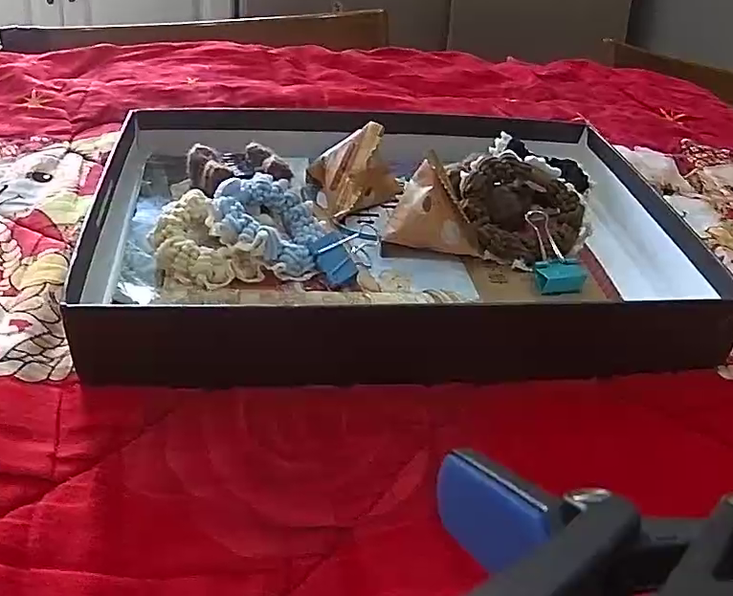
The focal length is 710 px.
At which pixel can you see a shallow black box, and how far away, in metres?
(407, 355), 0.296 metres

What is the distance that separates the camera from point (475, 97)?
0.62 meters

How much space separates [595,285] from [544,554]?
1.025 ft

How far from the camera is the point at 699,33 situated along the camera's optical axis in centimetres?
138.3

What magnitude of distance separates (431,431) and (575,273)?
0.13 metres

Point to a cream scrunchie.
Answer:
[196,245]

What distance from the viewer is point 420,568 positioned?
231 mm

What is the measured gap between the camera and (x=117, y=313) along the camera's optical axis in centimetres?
26.3

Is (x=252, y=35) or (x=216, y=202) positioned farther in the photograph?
(x=252, y=35)

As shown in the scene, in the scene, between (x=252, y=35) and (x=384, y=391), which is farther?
(x=252, y=35)

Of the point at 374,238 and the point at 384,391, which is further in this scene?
the point at 374,238

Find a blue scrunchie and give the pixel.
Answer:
(268, 211)

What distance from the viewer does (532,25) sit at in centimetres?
150.9

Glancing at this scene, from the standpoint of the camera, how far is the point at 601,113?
0.61 metres

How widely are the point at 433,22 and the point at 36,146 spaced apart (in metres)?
1.20

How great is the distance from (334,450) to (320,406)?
0.081ft

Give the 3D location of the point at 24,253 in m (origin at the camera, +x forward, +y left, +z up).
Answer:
(0.349, 0.182, 0.023)

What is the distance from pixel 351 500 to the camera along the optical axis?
0.828 feet

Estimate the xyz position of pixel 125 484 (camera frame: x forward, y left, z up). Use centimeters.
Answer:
(24.3, 8.6, -6.9)

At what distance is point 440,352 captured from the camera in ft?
0.98

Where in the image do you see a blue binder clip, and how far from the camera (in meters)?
(337, 256), 0.350 meters

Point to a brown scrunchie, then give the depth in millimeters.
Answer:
[521,207], 397 millimeters

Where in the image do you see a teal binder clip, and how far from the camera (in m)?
(560, 274), 0.362 m
